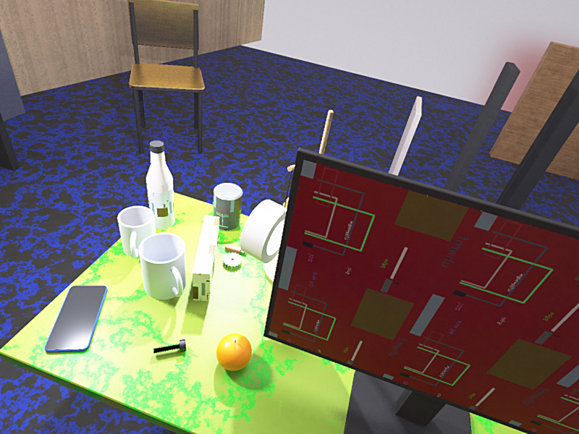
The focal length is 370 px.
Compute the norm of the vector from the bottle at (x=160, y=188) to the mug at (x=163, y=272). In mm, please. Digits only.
235
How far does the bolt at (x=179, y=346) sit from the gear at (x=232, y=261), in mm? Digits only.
245
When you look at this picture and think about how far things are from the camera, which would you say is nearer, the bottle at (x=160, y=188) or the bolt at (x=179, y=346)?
bolt
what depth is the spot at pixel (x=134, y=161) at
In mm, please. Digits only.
2345
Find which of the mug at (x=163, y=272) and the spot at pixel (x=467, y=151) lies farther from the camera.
spot at pixel (x=467, y=151)
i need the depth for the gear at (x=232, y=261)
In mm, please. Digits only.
879
